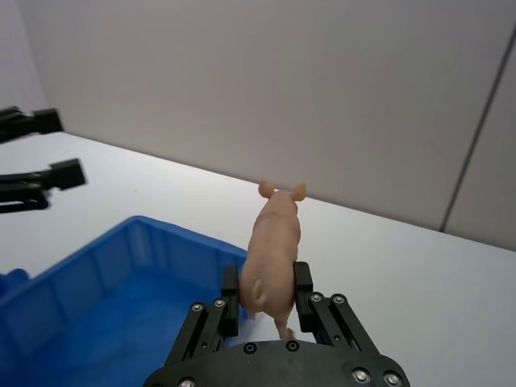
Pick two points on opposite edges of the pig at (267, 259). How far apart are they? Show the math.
Physical size ≈ 2.5 cm
Edge pixels: (247, 258), (294, 262)
Size in pixels = √((294 - 247)² + (262 - 258)²) = 47 px
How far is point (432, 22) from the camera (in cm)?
39.6
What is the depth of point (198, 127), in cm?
62.8
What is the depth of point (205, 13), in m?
0.52
